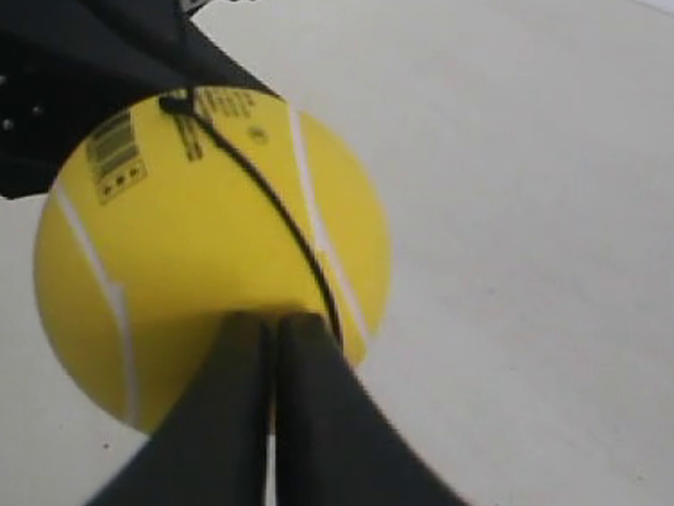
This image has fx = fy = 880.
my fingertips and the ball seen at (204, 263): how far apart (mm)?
about 19 mm

